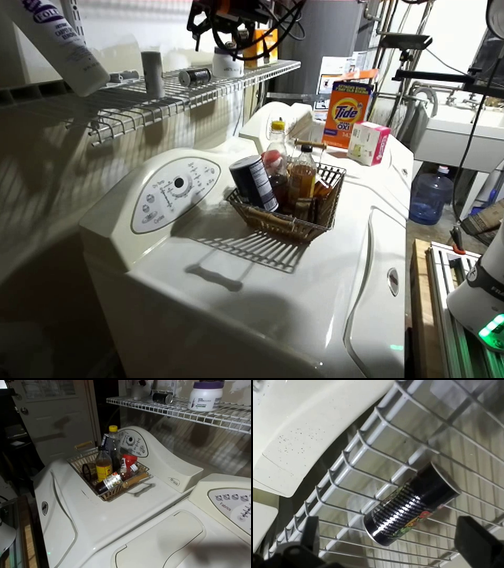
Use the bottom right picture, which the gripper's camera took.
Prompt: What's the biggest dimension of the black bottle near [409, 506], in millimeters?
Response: 94 millimeters

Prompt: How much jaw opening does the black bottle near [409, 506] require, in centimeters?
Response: 3.7 centimeters

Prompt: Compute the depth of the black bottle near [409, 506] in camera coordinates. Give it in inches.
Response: 9.1 inches

